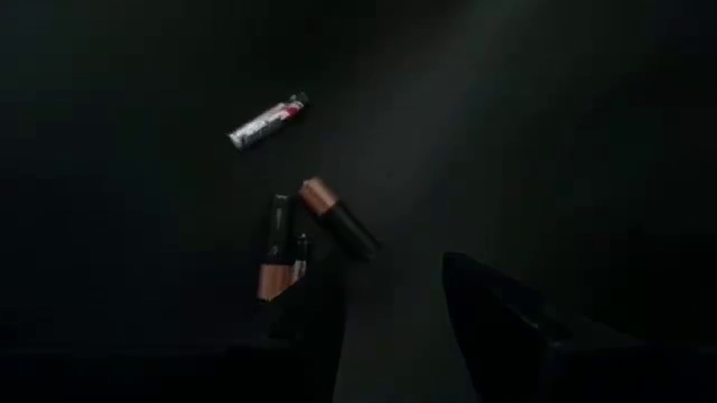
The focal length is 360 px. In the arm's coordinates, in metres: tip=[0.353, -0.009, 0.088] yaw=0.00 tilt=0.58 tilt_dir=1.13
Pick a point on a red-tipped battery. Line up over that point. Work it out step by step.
Red-tipped battery: pixel (272, 119)
Where the gripper would land: (337, 267)
Gap right in the picture ≈ -0.037 m
Gap up in the picture ≈ 0.073 m
Picture right, in the arm's axes = (cos(yaw), sin(yaw)) = (cos(0.00), sin(0.00)) = (1.000, 0.000)
Picture up, in the arm's axes = (-sin(yaw), cos(yaw)) = (0.000, 1.000)
Move = gap right × picture right + gap up × picture up = -0.037 × (1.000, 0.000) + 0.073 × (0.000, 1.000) = (-0.037, 0.073) m
New position = tip + move = (0.353, -0.009) + (-0.037, 0.073) = (0.316, 0.064) m
Distance to move = √((-0.037)² + 0.073²) = 0.082 m
Already lined up (within 0.02 m)? 0.082 ≥ 0.02, so no
